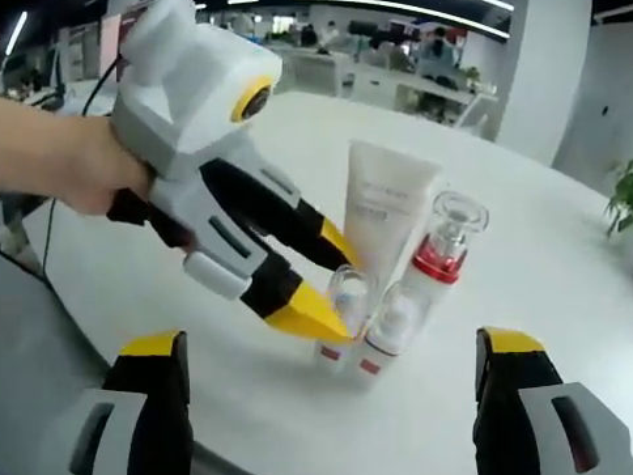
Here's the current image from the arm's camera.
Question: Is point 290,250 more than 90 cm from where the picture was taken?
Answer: No.

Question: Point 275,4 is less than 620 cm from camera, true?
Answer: Yes.

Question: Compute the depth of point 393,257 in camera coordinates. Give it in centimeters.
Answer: ~20.1 cm.

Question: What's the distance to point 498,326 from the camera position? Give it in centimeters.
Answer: ~28.0 cm.

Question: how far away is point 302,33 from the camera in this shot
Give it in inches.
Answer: ~166.0 in.

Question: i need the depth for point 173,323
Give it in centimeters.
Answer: ~25.6 cm.

